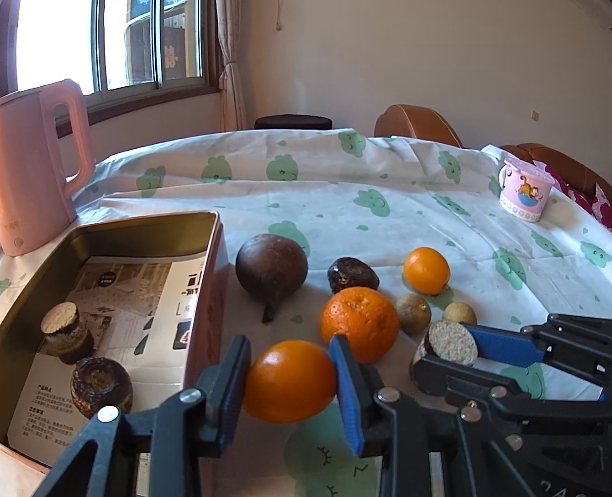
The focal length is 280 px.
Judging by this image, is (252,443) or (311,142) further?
(311,142)

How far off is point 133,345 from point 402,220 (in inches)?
11.52

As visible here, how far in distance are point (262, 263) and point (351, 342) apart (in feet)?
0.241

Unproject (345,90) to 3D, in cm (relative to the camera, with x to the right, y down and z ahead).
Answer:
(36.8, -141.3, 218.3)

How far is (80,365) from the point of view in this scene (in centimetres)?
10.4

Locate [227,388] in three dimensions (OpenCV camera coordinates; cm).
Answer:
(-2.5, 4.4, 7.8)

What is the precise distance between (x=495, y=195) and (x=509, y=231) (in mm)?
151

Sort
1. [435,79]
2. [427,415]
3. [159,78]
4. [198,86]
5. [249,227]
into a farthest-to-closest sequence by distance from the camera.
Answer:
[435,79] → [198,86] → [159,78] → [249,227] → [427,415]

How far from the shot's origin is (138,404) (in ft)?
0.386

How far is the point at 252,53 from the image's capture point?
2058 mm

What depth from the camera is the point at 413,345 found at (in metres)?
0.167

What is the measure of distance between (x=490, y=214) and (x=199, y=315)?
419 millimetres

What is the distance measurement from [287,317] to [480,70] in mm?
2844

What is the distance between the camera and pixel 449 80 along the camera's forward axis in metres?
1.932

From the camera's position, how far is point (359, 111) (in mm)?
2271

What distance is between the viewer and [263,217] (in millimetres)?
287

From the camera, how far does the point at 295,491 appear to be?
0.296ft

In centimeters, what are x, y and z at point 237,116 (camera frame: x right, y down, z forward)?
(-55.2, -112.0, 210.6)

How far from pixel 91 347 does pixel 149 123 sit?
1595 millimetres

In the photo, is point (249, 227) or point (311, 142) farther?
point (311, 142)

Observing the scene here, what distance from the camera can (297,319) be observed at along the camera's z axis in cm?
18.3

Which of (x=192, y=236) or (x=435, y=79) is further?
(x=435, y=79)

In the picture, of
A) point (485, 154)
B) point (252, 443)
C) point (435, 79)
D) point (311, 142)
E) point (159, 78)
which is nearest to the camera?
point (252, 443)
